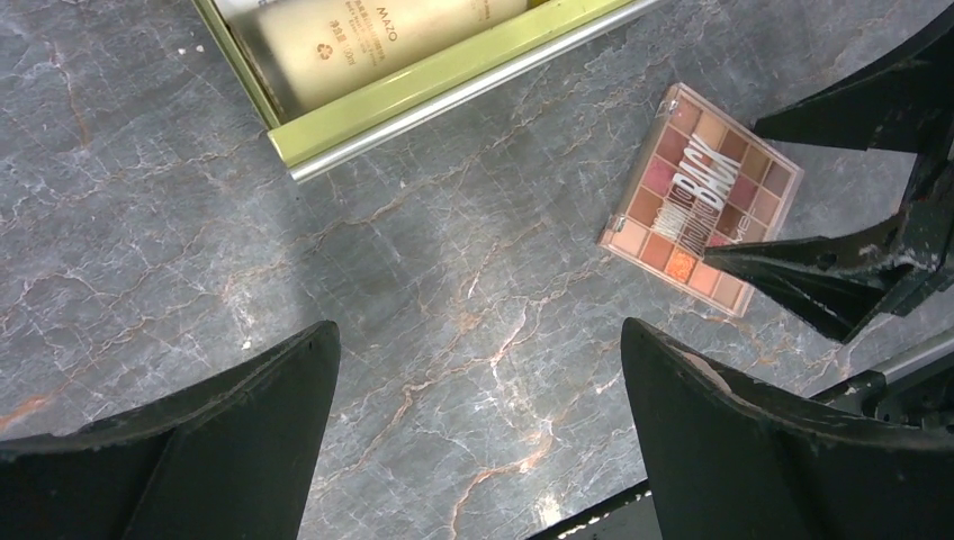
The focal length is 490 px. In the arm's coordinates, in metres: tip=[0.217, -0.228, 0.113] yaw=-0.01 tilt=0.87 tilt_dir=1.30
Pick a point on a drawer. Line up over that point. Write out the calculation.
Drawer: at (402, 100)
Where the gripper would land: (422, 297)
Error right in the image ~ -0.018 m
Error up in the image ~ 0.078 m
Image right, in the arm's axes = (cos(yaw), sin(yaw)) = (cos(-0.01), sin(-0.01)) = (1.000, -0.010)
Image up, in the arm's axes = (-sin(yaw), cos(yaw)) = (0.010, 1.000)
Move = error right * image right + error up * image up = -0.018 * (1.000, -0.010) + 0.078 * (0.010, 1.000) = (-0.017, 0.078) m
Target = tip + move = (0.217, -0.228) + (-0.017, 0.078) = (0.200, -0.150) m
Distance to move = sqrt((-0.017)**2 + 0.078**2) = 0.080 m
Lined up already (within 0.02 m)? 0.080 >= 0.02, so no
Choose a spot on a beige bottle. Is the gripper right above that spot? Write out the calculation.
Beige bottle: at (323, 45)
Where the gripper would land: (422, 297)
Error right in the image ~ -0.044 m
Error up in the image ~ 0.099 m
Image right, in the arm's axes = (cos(yaw), sin(yaw)) = (cos(-0.01), sin(-0.01)) = (1.000, -0.010)
Image up, in the arm's axes = (-sin(yaw), cos(yaw)) = (0.010, 1.000)
Move = error right * image right + error up * image up = -0.044 * (1.000, -0.010) + 0.099 * (0.010, 1.000) = (-0.043, 0.099) m
Target = tip + move = (0.217, -0.228) + (-0.043, 0.099) = (0.174, -0.129) m
Distance to move = sqrt((-0.043)**2 + 0.099**2) = 0.108 m
Lined up (within 0.02 m)? 0.108 >= 0.02, so no
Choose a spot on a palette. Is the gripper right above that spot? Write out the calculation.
Palette: at (713, 186)
Where the gripper would land: (422, 297)
Error right in the image ~ 0.175 m
Error up in the image ~ 0.062 m
Image right, in the arm's axes = (cos(yaw), sin(yaw)) = (cos(-0.01), sin(-0.01)) = (1.000, -0.010)
Image up, in the arm's axes = (-sin(yaw), cos(yaw)) = (0.010, 1.000)
Move = error right * image right + error up * image up = 0.175 * (1.000, -0.010) + 0.062 * (0.010, 1.000) = (0.176, 0.060) m
Target = tip + move = (0.217, -0.228) + (0.176, 0.060) = (0.393, -0.168) m
Distance to move = sqrt(0.176**2 + 0.060**2) = 0.186 m
Lined up (within 0.02 m)? 0.186 >= 0.02, so no
